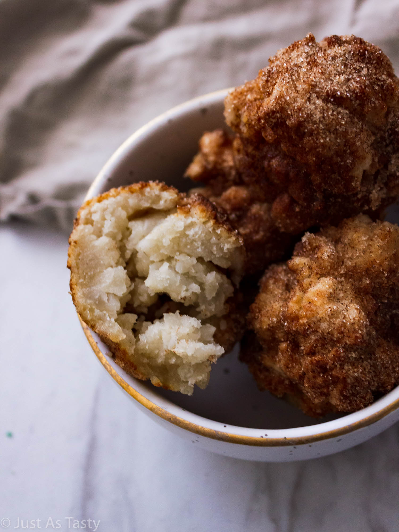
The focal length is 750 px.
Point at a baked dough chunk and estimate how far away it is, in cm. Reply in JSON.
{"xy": [157, 281], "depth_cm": 18.0}
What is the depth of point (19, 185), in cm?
25.3
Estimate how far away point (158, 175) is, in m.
0.219
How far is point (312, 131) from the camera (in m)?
0.173
